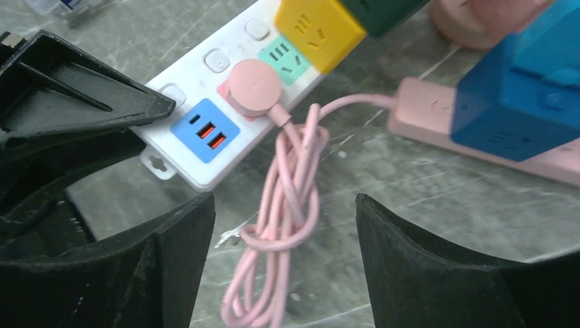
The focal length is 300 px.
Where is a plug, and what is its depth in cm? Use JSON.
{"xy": [516, 117], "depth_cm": 18.3}
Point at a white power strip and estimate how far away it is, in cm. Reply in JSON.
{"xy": [188, 82], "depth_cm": 20.1}
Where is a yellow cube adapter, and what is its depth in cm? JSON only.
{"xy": [314, 23], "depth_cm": 18.9}
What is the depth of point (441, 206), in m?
0.274
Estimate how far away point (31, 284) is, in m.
0.048
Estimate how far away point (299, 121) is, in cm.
30.3
